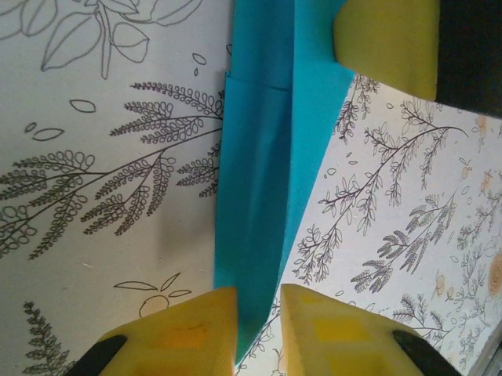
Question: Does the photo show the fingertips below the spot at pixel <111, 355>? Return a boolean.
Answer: False

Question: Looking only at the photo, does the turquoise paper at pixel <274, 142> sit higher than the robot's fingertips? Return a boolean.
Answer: True

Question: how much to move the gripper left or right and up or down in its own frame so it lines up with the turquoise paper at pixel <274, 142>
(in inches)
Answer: 0.2 inches right; 1.7 inches up

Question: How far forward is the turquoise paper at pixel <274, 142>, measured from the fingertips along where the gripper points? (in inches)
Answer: Approx. 1.0 inches

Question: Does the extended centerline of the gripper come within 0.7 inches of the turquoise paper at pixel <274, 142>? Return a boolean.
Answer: False

